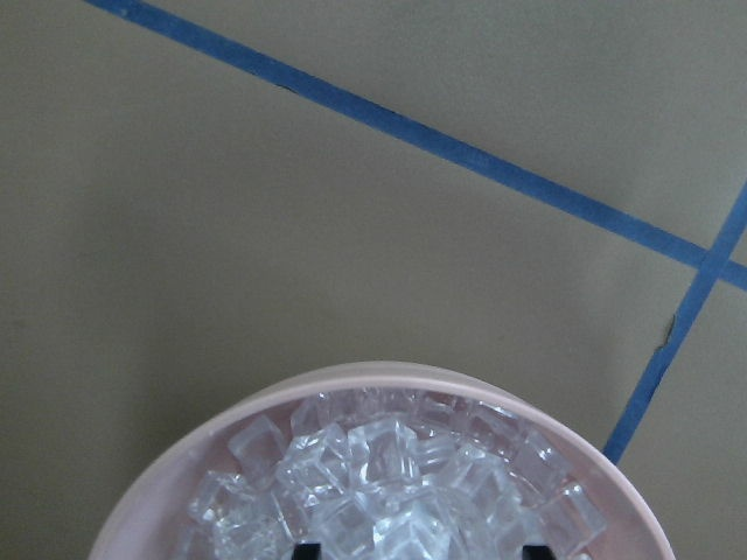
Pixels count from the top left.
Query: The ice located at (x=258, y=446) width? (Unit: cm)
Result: 2.2
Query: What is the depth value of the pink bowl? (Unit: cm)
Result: 19.5
